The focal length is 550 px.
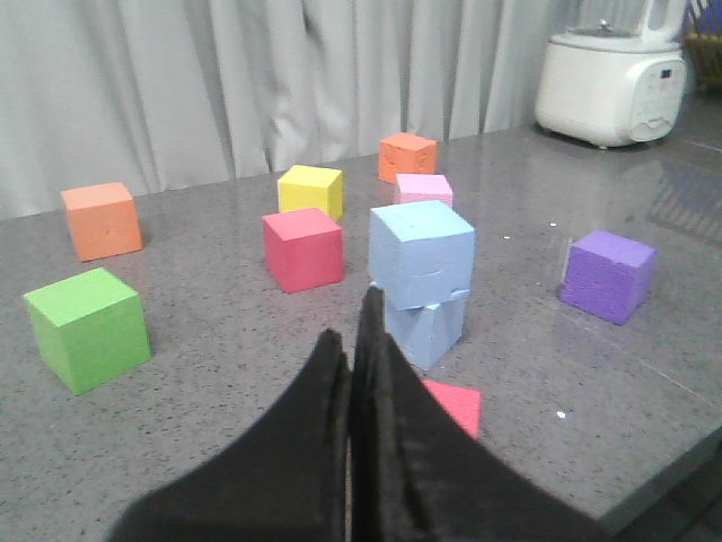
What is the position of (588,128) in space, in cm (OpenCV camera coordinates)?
(40.0, -20.8, 98.3)

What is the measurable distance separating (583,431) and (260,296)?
0.993 feet

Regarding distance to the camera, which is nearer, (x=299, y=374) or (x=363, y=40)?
(x=299, y=374)

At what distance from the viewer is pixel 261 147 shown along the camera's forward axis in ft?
2.688

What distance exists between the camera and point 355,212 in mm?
716

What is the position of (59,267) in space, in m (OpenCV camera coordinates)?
(-0.311, 0.022, 0.573)

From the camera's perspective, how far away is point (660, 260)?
2.040 feet

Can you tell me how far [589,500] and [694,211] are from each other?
0.549 m

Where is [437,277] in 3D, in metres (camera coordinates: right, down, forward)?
(0.056, 0.023, 0.410)

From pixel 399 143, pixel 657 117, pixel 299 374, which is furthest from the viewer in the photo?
pixel 657 117

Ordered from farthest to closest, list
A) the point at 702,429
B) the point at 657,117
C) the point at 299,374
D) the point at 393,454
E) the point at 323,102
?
the point at 657,117 > the point at 323,102 > the point at 702,429 > the point at 299,374 > the point at 393,454

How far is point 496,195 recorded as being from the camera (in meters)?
0.780

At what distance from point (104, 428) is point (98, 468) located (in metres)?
0.034

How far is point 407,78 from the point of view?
93.1 cm

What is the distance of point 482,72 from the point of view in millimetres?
1016

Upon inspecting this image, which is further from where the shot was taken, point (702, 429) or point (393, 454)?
point (702, 429)

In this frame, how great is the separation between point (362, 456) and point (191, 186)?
73.1cm

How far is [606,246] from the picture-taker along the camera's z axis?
51.7 cm

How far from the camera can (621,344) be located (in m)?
0.482

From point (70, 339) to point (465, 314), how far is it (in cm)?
32.6

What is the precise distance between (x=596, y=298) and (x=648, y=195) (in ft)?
1.177

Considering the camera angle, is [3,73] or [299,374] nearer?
[299,374]

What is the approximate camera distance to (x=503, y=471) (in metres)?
0.071
